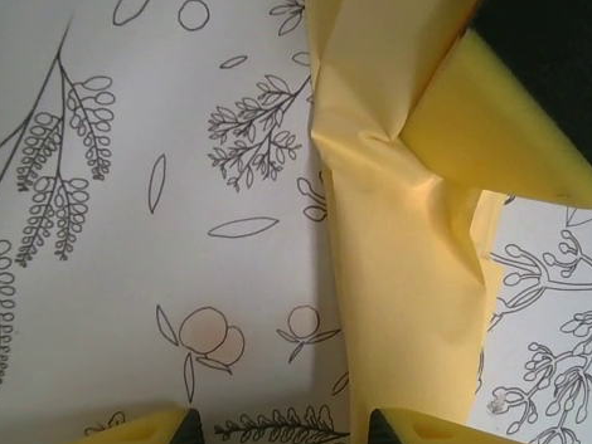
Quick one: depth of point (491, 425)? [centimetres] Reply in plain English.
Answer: 11.4 cm, roughly.
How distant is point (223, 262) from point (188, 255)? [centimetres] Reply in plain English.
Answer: My estimate is 0.7 cm.
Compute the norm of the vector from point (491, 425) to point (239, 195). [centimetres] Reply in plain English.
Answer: Close to 8.0 cm.
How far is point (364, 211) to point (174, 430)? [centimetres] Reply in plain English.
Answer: Roughly 5.5 cm.
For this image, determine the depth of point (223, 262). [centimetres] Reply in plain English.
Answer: Roughly 9.6 cm from the viewpoint.
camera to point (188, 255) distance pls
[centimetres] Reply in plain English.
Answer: The depth is 9.4 cm.
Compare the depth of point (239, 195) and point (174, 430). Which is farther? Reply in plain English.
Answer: Looks like point (239, 195).
